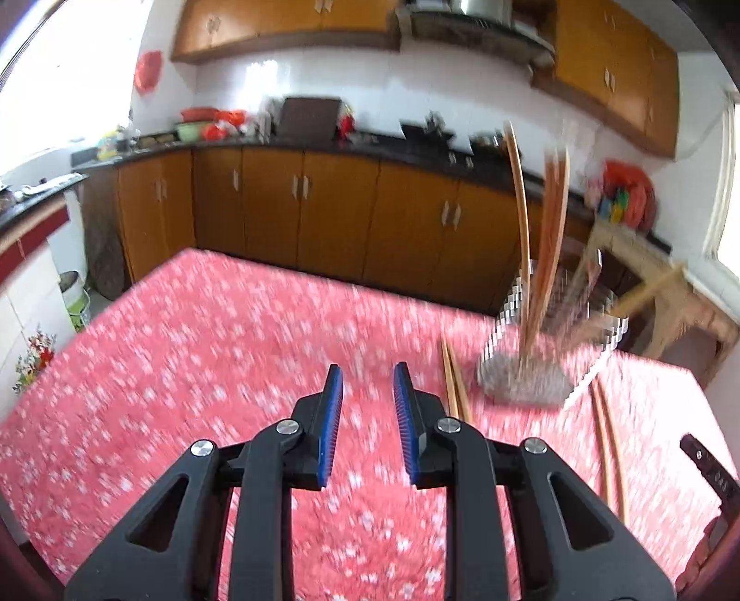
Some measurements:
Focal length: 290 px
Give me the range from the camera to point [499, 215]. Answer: 125.0 cm
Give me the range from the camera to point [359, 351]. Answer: 31.3 cm
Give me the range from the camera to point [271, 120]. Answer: 161.1 cm
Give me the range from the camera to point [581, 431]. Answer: 24.1 cm
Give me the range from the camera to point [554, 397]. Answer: 27.1 cm
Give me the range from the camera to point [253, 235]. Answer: 153.3 cm
